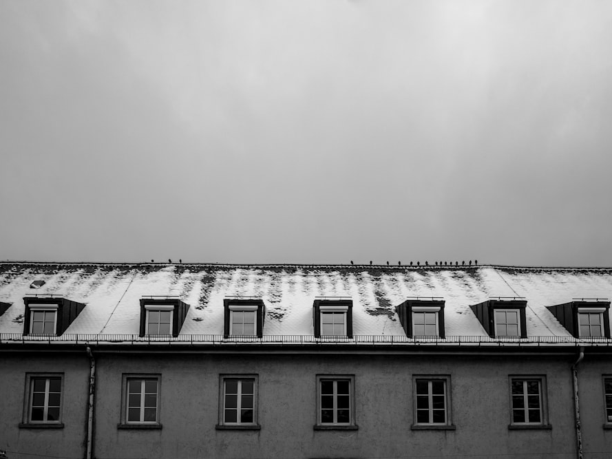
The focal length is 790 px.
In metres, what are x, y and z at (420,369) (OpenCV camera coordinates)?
(4.62, 5.65, 31.93)

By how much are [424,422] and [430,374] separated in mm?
1888

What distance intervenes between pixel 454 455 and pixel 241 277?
13420 mm

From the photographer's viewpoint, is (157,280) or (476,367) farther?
(157,280)

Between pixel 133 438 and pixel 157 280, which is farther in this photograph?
pixel 157 280

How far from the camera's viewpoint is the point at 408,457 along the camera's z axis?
3093 cm

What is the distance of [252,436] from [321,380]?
347 centimetres

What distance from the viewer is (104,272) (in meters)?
39.1

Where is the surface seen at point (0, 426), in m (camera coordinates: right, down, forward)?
(-11.91, 7.68, 31.06)

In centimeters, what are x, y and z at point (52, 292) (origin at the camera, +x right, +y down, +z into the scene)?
(-1147, 287, 3605)

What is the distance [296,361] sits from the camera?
104 feet

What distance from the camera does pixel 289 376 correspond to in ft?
104

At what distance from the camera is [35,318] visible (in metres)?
32.7

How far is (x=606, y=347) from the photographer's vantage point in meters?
31.7

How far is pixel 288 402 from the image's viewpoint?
3133cm

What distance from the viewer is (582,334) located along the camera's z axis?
1294 inches

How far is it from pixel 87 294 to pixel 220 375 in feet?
27.0

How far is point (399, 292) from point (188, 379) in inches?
422

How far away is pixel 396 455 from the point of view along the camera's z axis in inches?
1218

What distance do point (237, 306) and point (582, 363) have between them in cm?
1428

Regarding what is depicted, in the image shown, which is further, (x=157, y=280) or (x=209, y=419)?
(x=157, y=280)
